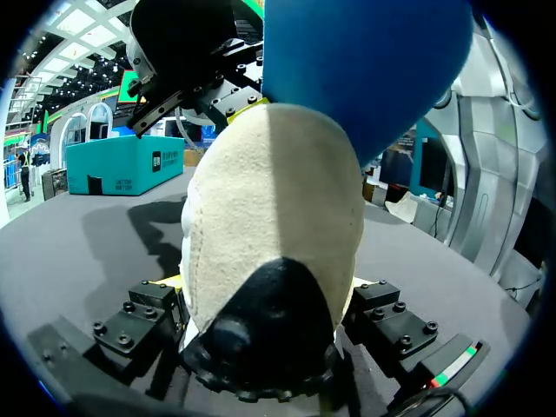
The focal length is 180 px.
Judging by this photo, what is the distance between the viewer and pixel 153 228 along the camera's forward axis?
21.6 cm

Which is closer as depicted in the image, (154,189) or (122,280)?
(122,280)

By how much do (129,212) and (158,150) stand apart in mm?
241

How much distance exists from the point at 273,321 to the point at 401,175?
15.814 ft

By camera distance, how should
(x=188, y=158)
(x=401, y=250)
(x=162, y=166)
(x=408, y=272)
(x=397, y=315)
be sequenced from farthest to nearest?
(x=188, y=158) → (x=162, y=166) → (x=401, y=250) → (x=408, y=272) → (x=397, y=315)

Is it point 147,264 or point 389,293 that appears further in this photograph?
point 147,264

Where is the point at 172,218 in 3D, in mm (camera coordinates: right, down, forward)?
(-155, 16, 256)

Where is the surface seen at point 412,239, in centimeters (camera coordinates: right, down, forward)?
(24.9, 5.6, 25.4)

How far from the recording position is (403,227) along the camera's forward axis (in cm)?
30.9

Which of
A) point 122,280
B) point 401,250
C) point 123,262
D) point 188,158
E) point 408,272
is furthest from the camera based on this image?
point 188,158

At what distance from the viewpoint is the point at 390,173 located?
3949 millimetres

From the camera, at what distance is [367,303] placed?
0.064 metres

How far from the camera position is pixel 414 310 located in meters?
0.107

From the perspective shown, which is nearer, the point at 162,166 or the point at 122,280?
the point at 122,280

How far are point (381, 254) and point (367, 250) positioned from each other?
0.022 m

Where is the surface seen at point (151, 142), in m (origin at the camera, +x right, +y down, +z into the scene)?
(-0.301, -0.164, 0.366)

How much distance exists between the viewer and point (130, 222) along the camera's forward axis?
0.219 m

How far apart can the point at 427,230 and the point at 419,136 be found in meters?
1.655

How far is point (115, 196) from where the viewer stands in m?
0.317

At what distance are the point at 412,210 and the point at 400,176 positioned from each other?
9.184 ft

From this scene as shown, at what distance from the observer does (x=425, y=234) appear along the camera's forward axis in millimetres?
274

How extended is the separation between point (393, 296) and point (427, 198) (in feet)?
4.276

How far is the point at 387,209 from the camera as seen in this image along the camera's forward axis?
1.894 m
